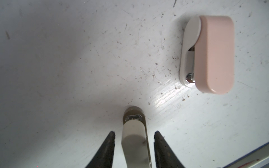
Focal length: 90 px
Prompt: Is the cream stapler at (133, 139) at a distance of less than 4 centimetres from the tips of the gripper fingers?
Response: yes

